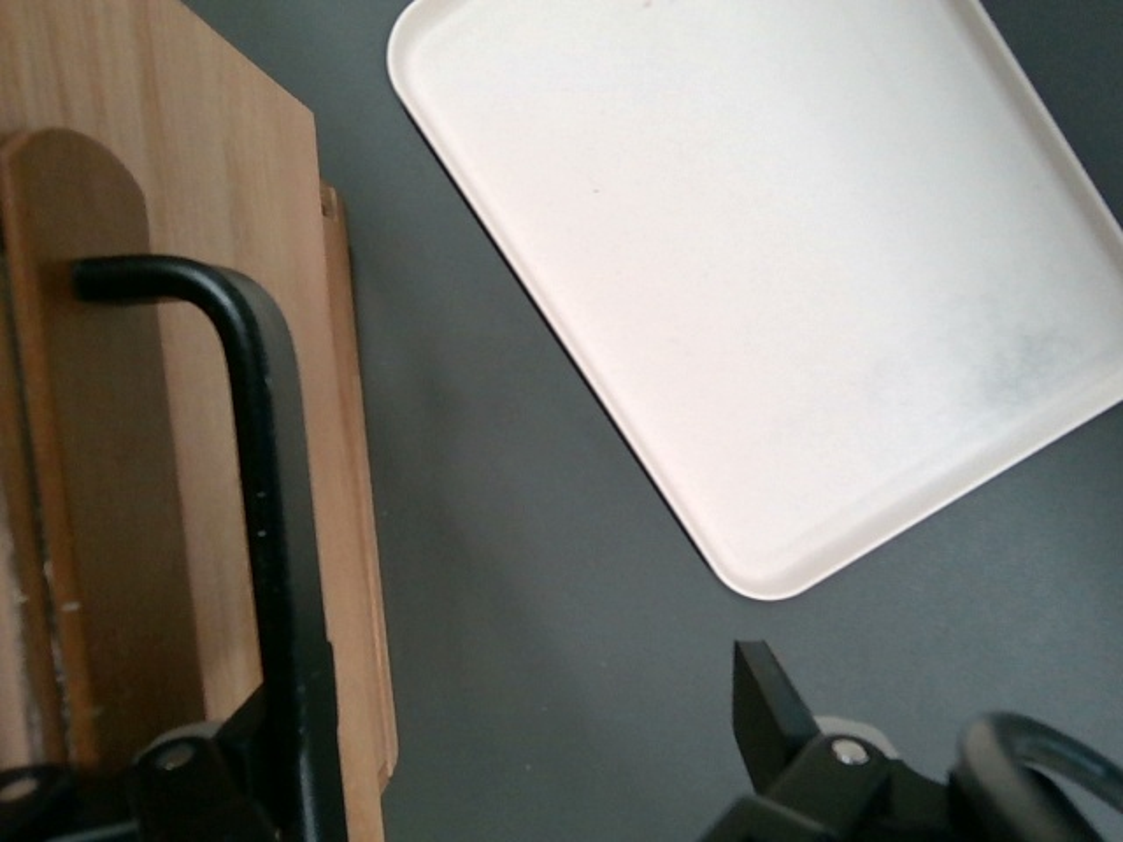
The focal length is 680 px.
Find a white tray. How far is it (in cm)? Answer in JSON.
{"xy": [809, 232], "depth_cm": 36.1}
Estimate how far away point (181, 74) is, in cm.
16.1
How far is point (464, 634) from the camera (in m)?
0.401
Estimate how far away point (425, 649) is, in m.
0.403
